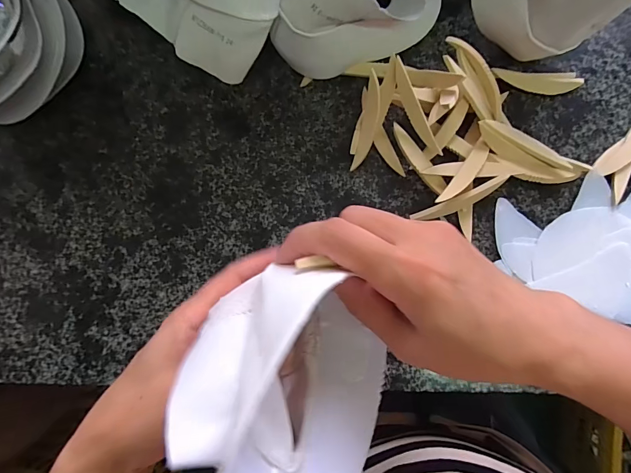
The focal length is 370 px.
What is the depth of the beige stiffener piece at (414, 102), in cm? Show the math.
Opposite edges: (395, 58), (437, 154)
True span: about 8.2 cm
Apparent span = sqrt((437 - 395)^2 + (154 - 58)^2) = 105 px
Depth = focal length * true span / apparent span = 370 * 8.2 / 105 = 28.9 cm
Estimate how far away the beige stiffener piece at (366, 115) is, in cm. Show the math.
Opposite edges: (373, 70), (356, 168)
True span: about 8.1 cm
Apparent span = sqrt((373 - 356)^2 + (168 - 70)^2) = 99 px
Depth = focal length * true span / apparent span = 370 * 8.1 / 99 = 30.3 cm
